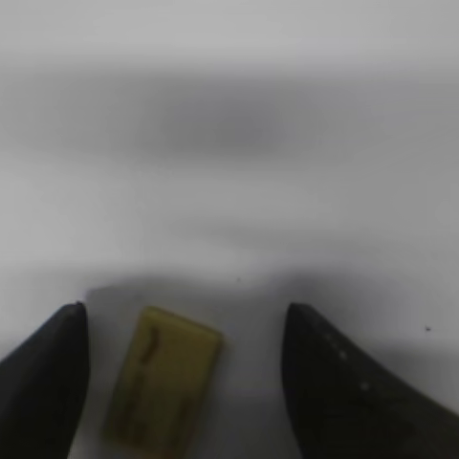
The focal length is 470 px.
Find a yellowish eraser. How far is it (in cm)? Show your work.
Position in the image: (163, 390)
Edges: (120, 372), (204, 401)
Size in the image = sqrt((204 - 120)**2 + (401 - 372)**2) = 89 px
Physical size ~ 2.2 cm
Distance = focal length * physical size / size in the image = 470 * 2.2 / 89 = 11.6 cm
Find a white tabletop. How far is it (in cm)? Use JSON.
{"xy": [174, 172], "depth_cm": 13.0}
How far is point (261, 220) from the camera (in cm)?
12.7
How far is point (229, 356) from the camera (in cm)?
12.5
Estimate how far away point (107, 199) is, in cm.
13.0
